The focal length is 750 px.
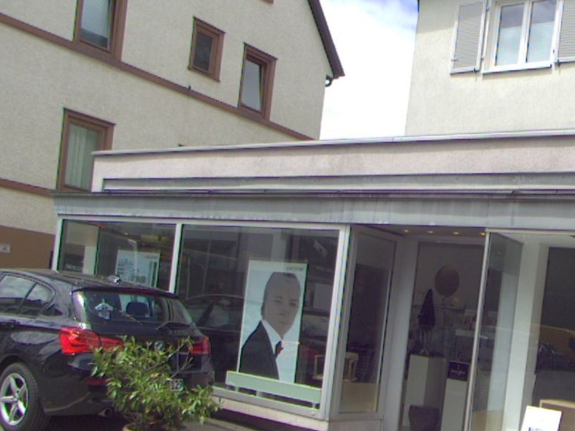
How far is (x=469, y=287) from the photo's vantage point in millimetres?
11976

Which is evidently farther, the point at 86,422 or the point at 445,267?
the point at 445,267

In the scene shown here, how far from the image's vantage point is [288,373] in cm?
827

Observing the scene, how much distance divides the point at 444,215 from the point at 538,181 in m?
1.00

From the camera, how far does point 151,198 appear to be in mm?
9670

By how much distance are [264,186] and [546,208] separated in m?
4.21

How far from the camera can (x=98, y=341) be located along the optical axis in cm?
677

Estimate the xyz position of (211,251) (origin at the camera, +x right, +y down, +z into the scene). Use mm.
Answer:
(-1203, 600, 13042)

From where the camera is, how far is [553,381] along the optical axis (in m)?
8.53

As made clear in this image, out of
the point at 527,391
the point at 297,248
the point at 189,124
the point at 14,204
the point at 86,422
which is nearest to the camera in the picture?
the point at 527,391

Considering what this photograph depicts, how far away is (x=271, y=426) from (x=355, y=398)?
1059 mm

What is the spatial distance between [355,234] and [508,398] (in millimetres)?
2132

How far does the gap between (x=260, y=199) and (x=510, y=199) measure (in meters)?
3.06

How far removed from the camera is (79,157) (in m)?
17.3

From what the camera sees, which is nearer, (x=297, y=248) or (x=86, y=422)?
(x=86, y=422)

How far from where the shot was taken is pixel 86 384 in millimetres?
6672

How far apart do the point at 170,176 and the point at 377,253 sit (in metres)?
3.92

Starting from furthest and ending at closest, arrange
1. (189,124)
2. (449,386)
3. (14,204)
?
(189,124)
(14,204)
(449,386)

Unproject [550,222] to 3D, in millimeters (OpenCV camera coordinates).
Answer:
(2111, 32, 5899)

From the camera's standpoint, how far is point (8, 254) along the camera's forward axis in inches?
619

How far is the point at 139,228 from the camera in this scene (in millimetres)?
11758

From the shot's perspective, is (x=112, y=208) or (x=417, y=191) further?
(x=112, y=208)

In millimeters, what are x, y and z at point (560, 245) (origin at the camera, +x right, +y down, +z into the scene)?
(2490, 232, 6668)
